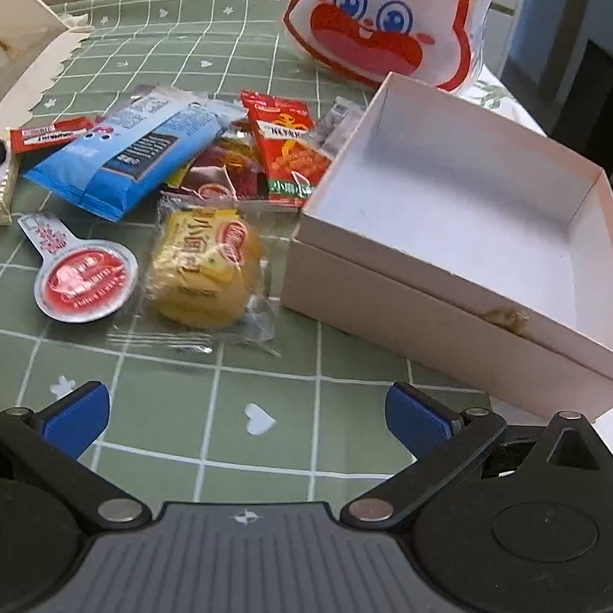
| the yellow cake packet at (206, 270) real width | 58 mm |
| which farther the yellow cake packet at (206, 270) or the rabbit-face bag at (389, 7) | the rabbit-face bag |
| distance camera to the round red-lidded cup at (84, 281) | 225 mm |
